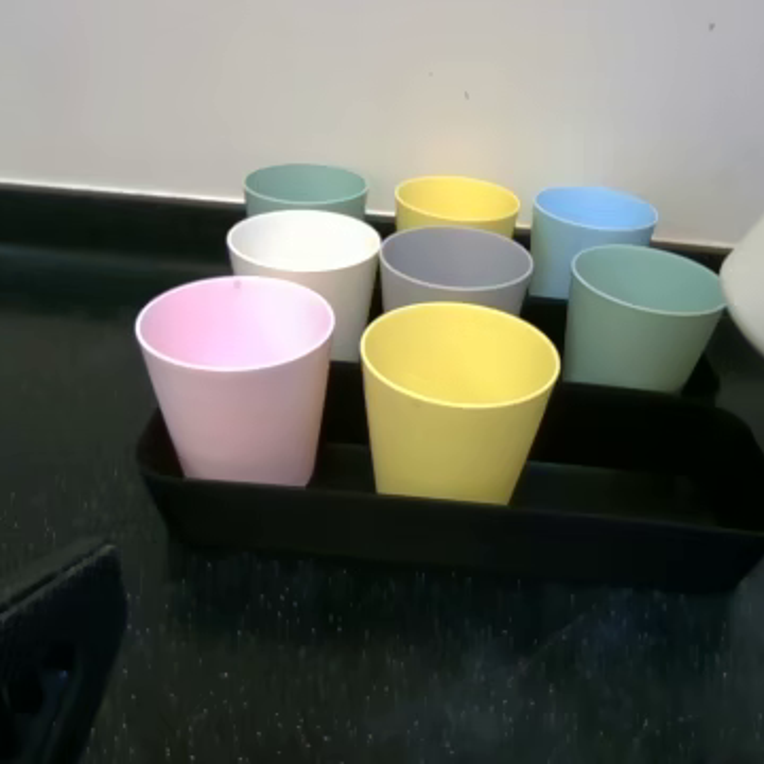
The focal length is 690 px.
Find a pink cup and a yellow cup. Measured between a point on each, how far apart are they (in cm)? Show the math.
Pink cup: at (238, 330), depth ~ 29.8 cm
Yellow cup: at (459, 359), depth ~ 29.3 cm
Offset in the image plane ~ 9.6 cm
Depth offset = 29.8 - 29.3 = 0.5 cm
Total distance = sqrt(offset in the image plane**2 + depth offset**2) = sqrt(9.6**2 + 0.5**2) = 9.6 cm
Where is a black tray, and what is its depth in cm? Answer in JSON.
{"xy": [686, 484], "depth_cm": 34.0}
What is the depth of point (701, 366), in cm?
35.3
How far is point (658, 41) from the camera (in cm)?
42.1
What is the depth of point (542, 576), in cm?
27.9
